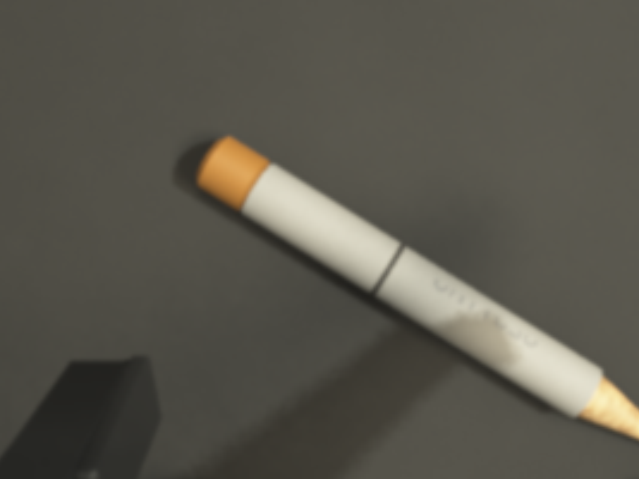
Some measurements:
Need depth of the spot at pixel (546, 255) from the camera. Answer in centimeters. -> Roughly 16.9 centimeters.
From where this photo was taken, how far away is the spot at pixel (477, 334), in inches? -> It's about 6.3 inches away.
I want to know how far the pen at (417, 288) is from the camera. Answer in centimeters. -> Its depth is about 16.1 centimeters.
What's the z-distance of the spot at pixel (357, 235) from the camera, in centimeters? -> I'd estimate 16.2 centimeters.
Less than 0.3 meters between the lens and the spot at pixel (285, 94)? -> yes
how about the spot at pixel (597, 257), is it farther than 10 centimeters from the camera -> yes
